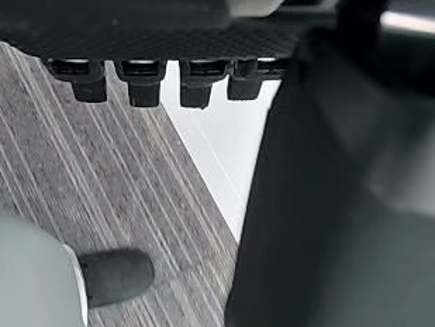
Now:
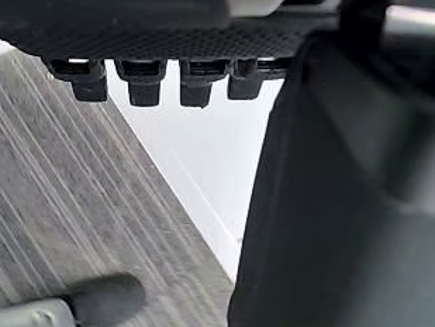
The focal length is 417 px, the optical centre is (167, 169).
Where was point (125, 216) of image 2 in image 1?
[144, 191]
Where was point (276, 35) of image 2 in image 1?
on the gripper
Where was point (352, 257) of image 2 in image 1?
on the gripper
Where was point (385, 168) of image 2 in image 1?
on the gripper
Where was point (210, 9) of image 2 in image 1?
on the gripper
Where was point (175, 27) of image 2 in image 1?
on the gripper
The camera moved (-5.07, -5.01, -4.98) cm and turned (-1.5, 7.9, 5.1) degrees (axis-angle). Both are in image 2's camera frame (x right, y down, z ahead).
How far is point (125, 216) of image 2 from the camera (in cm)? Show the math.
In image 1: (144, 191)
Lens distortion: small
With the camera's turn undone = (144, 191) rotated by (1.5, -7.9, -5.1) degrees = (87, 185)
Parallax in x = 87 - 125 = -38 px
Pixels from centre = 87 - 167 = -80 px
Depth = (focal length × move right - pixels from centre × move ahead) / parallax = (417 × (-5.07) - (-80) × (-4.98)) / (-38) = (-2114.19 - 398.4) / (-38) = -2512.59 / (-38) = 66.1 cm
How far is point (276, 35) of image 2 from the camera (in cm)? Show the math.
In image 1: it moves with the camera, so can't triangulate
Depth by eye ≈ 6.4 cm
